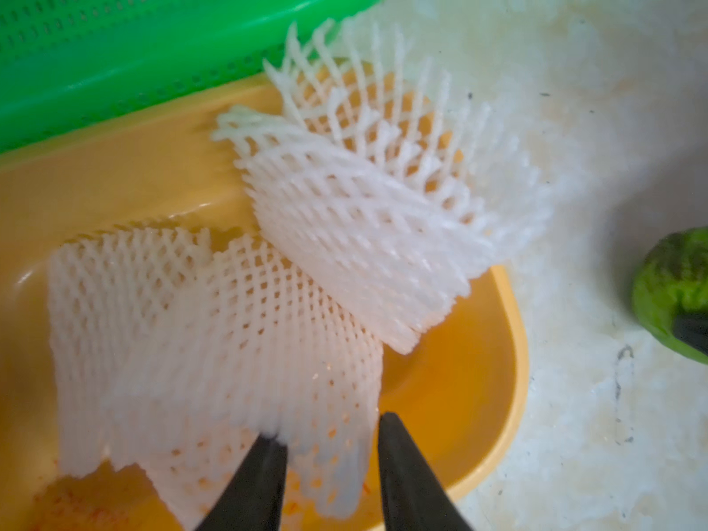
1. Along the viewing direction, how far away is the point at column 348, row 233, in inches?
3.8 inches
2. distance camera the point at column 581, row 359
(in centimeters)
20.0 centimeters
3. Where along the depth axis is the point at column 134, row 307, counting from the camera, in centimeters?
12.6 centimeters
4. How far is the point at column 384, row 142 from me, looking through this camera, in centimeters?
8.4 centimeters
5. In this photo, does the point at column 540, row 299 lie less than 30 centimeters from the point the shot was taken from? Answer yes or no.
Yes
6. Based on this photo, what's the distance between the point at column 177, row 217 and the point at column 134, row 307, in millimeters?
50 millimeters
